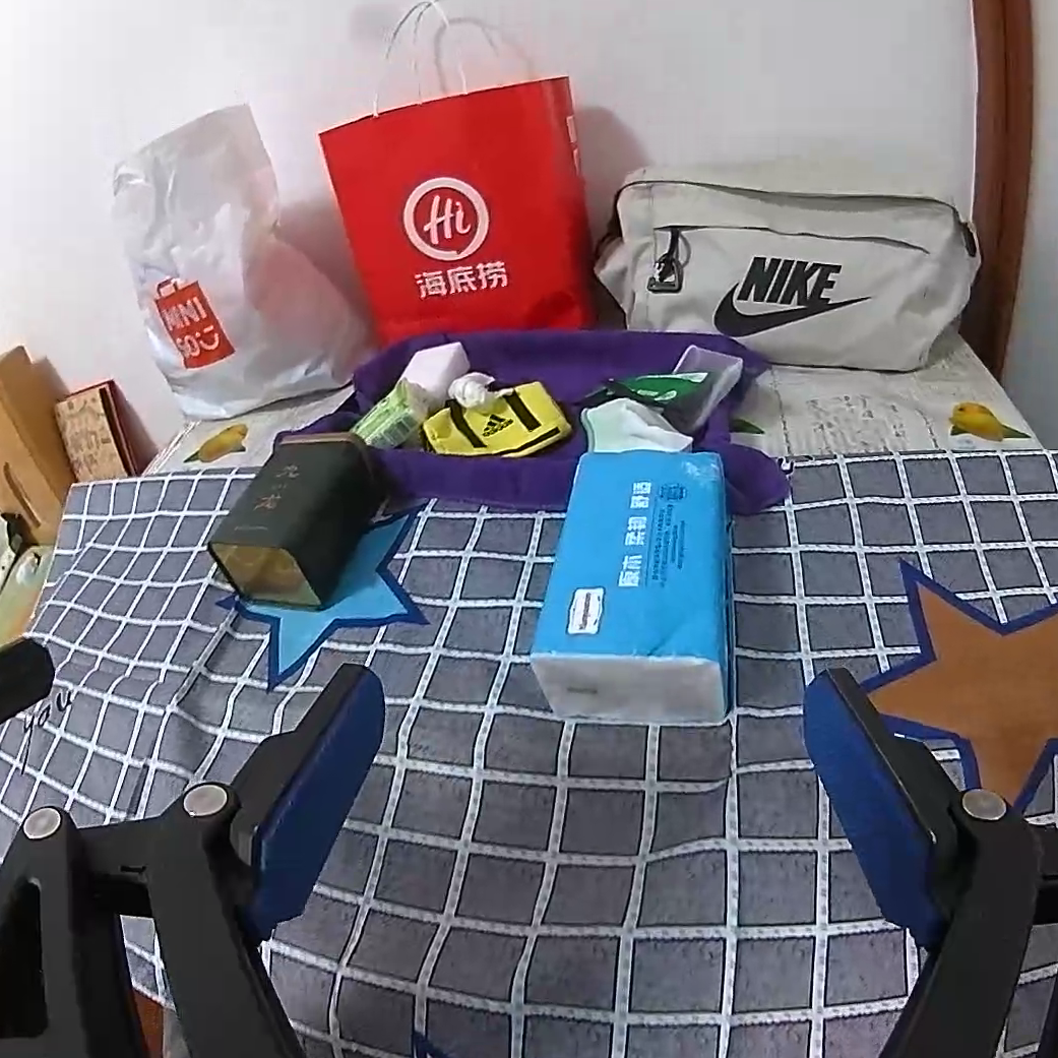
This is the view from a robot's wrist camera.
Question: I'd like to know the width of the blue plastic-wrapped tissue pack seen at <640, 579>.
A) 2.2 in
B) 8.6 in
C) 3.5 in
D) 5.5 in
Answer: C)

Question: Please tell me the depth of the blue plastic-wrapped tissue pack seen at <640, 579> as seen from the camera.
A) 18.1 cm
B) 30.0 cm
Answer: B)

